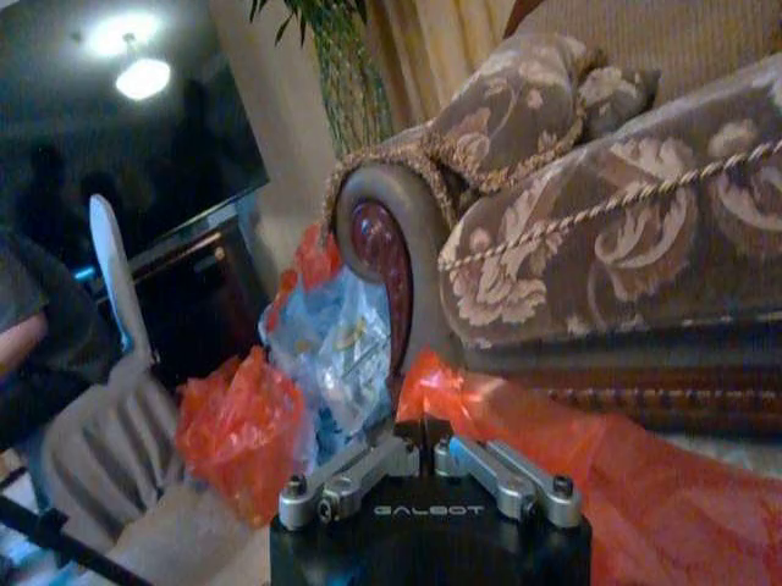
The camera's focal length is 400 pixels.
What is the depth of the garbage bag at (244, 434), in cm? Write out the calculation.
Actual size ~ 36.2 cm
Opposite edges: (202, 477), (295, 384)
Size in the image = sqrt((295 - 202)**2 + (477 - 384)**2) = 132 px
Distance from the camera = focal length * actual size / size in the image = 400 * 36.2 / 132 = 109.7 cm
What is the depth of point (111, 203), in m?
1.93
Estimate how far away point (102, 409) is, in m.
1.44
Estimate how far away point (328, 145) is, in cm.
259.7
